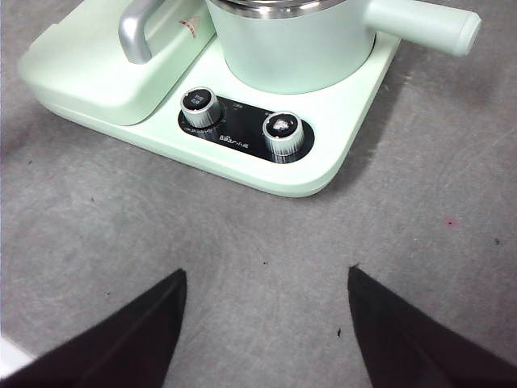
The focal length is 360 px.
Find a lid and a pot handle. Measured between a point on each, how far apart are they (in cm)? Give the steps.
Lid: pixel (77, 69), depth ≈ 35.5 cm
Pot handle: pixel (444, 28), depth ≈ 26.7 cm
Difference across the image ≈ 31.2 cm
Depth difference = 35.5 − 26.7 = 8.8 cm
Distance = √(difference across the image² + depth difference²) = √(31.2² + 8.8²) = 32.4 cm
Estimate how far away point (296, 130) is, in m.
0.295
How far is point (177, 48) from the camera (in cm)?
35.7
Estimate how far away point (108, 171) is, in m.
0.401
